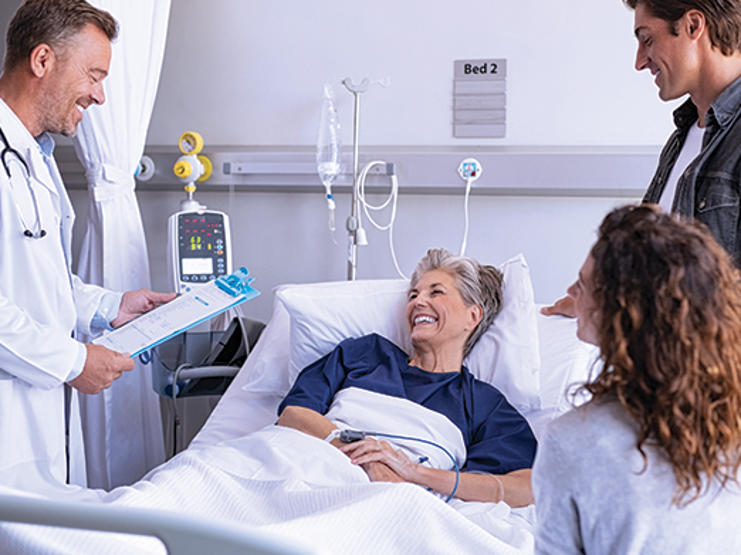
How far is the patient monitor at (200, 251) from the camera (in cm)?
262.1
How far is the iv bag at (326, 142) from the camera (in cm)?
279.8
